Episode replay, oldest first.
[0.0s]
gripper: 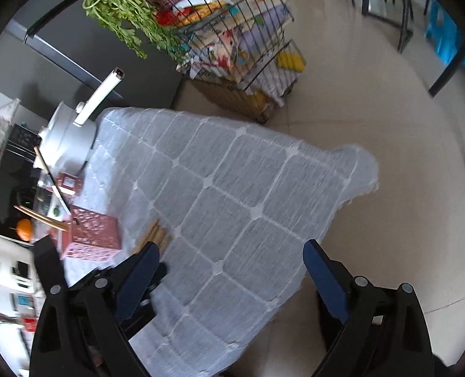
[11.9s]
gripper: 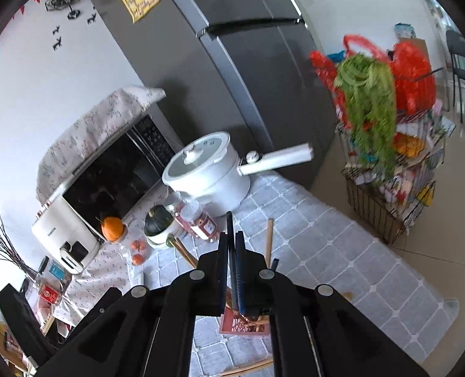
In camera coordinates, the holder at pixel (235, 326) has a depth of 226 mm.
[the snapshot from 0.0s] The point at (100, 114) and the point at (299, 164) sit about 690 mm from each other.
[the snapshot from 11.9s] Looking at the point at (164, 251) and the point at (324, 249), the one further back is the point at (164, 251).
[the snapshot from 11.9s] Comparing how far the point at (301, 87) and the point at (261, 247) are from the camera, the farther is the point at (301, 87).
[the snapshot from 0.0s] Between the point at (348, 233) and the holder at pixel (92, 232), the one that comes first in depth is the holder at pixel (92, 232).
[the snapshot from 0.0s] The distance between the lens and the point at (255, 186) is 193 mm.
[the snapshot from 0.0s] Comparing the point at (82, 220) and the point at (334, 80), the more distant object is the point at (334, 80).
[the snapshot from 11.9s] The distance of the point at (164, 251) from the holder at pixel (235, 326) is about 402 mm.
